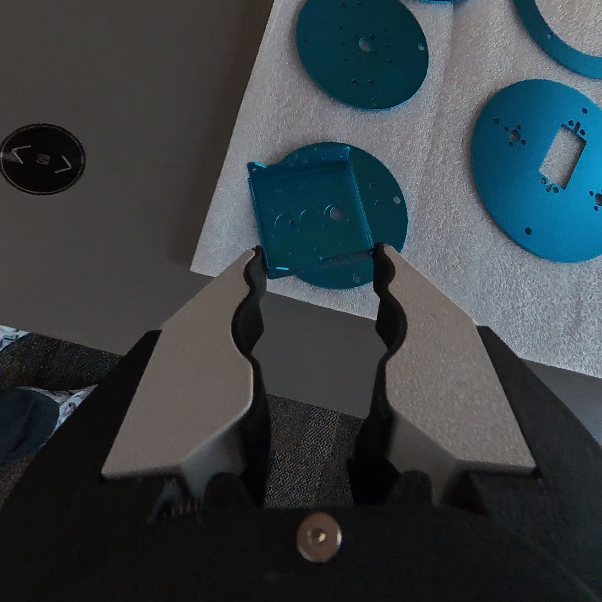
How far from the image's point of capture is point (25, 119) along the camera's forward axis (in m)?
0.178

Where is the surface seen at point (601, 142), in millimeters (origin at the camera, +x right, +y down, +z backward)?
(198, -105, -225)

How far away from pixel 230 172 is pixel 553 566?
183 millimetres

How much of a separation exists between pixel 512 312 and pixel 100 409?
0.681ft

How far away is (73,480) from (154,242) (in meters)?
0.135

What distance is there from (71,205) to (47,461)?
0.479 feet

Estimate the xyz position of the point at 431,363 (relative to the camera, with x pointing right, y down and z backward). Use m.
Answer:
(0.029, 0.014, -0.082)

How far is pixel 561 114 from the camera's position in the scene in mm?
222

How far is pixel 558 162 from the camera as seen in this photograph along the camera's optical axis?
220 mm

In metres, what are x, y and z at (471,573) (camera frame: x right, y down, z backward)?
(0.022, 0.034, -0.047)

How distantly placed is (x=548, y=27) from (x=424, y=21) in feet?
0.304

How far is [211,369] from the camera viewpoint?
0.084 metres

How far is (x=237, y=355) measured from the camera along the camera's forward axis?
0.285 feet

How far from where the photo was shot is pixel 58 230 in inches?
6.94

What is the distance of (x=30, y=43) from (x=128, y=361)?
0.624ft

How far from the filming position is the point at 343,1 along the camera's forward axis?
203mm

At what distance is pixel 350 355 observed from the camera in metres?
0.192

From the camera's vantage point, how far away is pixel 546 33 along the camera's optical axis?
226 millimetres
